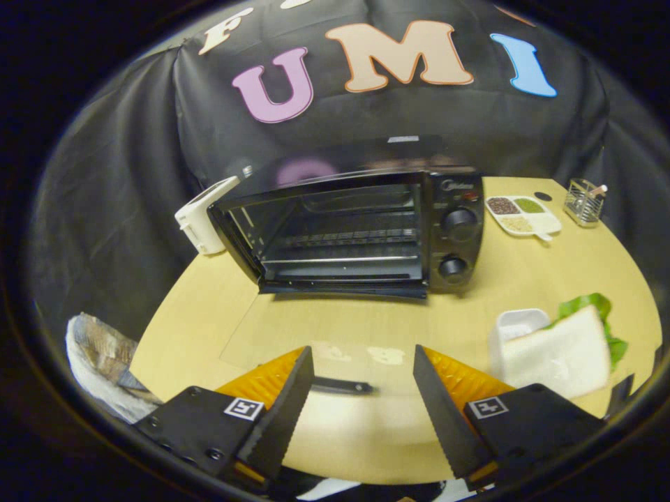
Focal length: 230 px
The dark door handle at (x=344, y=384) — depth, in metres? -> 0.217 metres
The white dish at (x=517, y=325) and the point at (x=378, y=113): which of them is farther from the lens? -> The point at (x=378, y=113)
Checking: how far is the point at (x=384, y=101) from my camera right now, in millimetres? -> 500 millimetres
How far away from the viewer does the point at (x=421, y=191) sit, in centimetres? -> 20.4 centimetres
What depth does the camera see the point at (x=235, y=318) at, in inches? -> 14.6 inches
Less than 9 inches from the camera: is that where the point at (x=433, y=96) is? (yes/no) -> No
